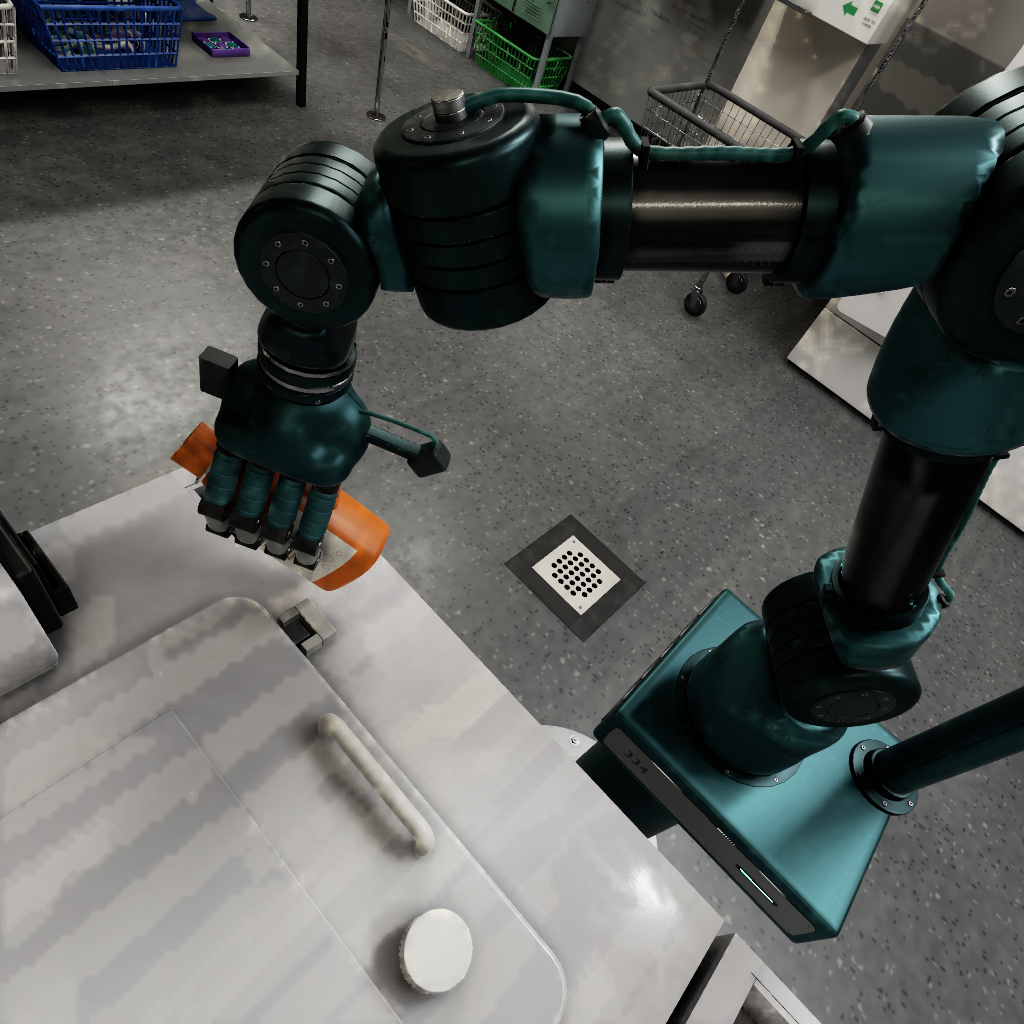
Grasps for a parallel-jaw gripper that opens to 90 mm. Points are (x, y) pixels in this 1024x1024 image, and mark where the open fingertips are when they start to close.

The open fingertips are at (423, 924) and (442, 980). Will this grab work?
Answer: No

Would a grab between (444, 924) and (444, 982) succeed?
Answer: No

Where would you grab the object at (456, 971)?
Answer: [[416, 899], [450, 1008]]

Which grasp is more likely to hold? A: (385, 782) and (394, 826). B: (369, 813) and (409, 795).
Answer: B

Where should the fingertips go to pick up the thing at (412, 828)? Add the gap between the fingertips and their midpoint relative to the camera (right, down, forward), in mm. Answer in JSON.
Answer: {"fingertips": [[355, 800], [391, 769]], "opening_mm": 35, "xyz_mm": [-109, 215, 509]}

